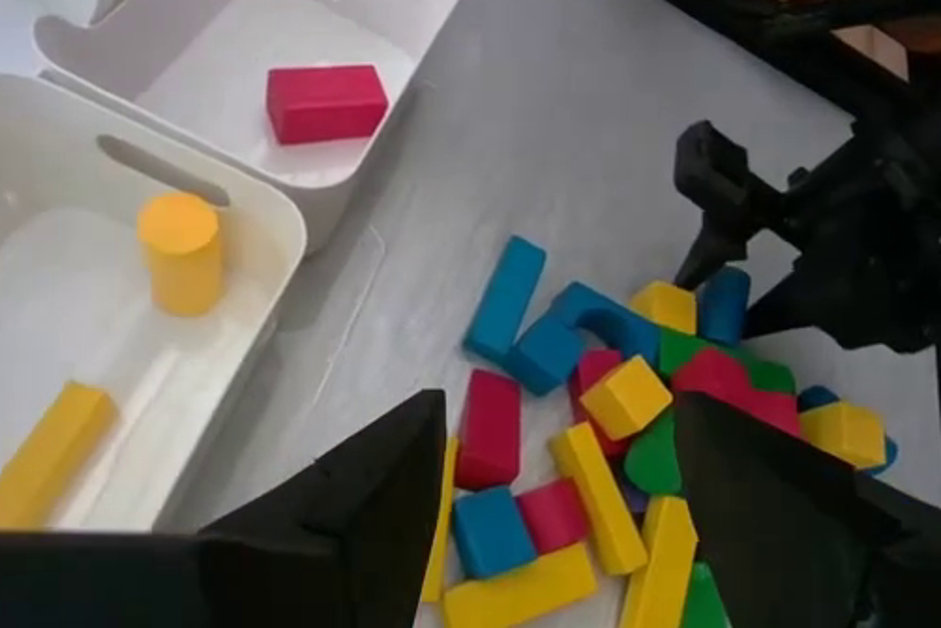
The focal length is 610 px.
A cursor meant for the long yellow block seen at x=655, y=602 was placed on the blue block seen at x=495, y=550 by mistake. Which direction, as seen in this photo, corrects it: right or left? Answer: right
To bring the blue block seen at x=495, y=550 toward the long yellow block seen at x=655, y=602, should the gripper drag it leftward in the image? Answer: no
